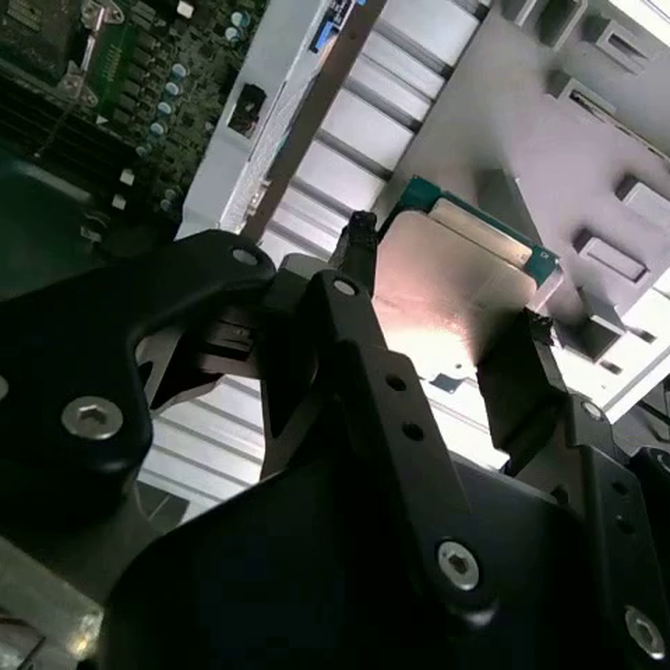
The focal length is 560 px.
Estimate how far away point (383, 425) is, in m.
0.076
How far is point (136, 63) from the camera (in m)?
0.339
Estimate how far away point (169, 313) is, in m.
0.085
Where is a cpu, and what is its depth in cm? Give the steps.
Position in the image: (465, 299)
Edges: (376, 247), (504, 325)
Size in the image = √((504 - 376)² + (325 - 247)²) = 150 px
Physical size ≈ 4.0 cm
Depth = focal length × physical size / size in the image = 560 × 4.0 / 150 = 14.9 cm
